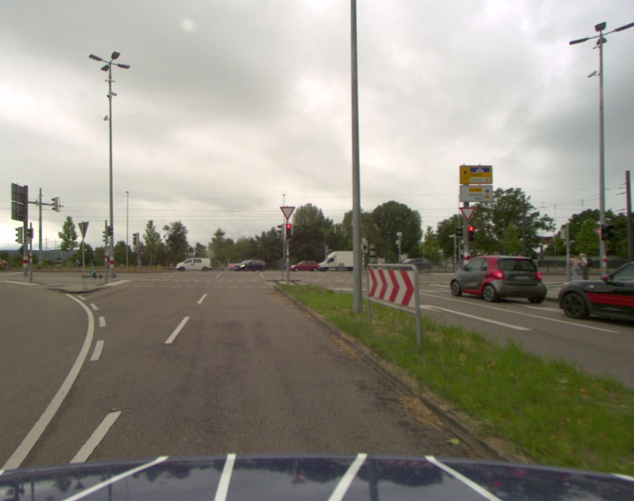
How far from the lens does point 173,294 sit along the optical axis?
15.5 m

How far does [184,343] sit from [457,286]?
11422 mm

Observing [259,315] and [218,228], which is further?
[218,228]

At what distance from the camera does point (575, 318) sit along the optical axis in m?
10.6

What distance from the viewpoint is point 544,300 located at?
13949 millimetres

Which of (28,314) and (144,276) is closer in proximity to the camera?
(28,314)

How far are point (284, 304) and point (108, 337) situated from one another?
6321mm

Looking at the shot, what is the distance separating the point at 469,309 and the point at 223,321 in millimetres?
7280

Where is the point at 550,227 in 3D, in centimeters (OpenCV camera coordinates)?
(4199, -405, 8527)

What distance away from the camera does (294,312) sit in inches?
437

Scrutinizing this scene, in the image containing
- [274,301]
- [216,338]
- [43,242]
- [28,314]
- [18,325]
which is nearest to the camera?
[216,338]

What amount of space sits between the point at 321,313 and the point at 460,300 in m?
7.16

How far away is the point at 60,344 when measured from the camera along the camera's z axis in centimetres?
675

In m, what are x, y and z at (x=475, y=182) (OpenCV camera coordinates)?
(7.49, -3.39, 21.92)

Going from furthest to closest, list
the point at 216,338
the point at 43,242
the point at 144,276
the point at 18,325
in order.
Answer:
the point at 43,242
the point at 144,276
the point at 18,325
the point at 216,338

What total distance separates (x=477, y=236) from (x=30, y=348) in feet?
290

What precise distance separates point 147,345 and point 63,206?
2725 centimetres

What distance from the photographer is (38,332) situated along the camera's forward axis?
7.60m

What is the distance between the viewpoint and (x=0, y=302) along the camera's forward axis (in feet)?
39.7

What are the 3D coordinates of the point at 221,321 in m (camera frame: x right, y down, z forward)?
(-2.47, 1.79, 9.39)

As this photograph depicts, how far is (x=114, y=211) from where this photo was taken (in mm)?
22763

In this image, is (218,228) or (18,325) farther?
(218,228)

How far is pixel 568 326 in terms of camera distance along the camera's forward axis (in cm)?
1005
